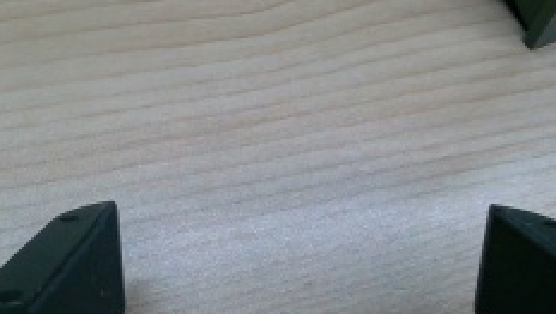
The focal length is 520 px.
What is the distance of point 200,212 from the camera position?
0.389 ft

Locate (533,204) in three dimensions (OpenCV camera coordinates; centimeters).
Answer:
(6.2, 1.2, 12.9)

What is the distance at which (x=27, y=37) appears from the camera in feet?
0.46

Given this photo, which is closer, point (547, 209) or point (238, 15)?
point (547, 209)

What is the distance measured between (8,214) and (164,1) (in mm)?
76

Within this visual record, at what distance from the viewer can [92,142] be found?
126mm

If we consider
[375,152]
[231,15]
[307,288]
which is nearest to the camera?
[307,288]

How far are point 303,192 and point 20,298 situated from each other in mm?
75

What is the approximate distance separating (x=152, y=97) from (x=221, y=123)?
2.0cm

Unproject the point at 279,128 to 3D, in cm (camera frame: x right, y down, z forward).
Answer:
(0.0, -0.7, 13.3)

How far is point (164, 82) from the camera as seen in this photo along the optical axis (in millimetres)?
138

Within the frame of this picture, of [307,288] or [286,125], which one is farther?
[286,125]

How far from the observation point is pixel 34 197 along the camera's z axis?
0.12 meters

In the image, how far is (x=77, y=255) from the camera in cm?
7.1

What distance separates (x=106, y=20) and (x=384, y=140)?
0.08 meters

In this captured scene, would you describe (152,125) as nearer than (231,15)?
Yes

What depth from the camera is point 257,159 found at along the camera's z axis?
12.8cm

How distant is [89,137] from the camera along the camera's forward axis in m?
0.13

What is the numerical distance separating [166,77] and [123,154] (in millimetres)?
26

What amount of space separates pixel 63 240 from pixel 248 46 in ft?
0.29

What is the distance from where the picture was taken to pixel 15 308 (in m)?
0.06

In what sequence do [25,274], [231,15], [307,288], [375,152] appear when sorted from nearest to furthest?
1. [25,274]
2. [307,288]
3. [375,152]
4. [231,15]

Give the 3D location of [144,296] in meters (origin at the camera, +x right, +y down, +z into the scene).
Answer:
(-0.028, 0.029, 0.107)
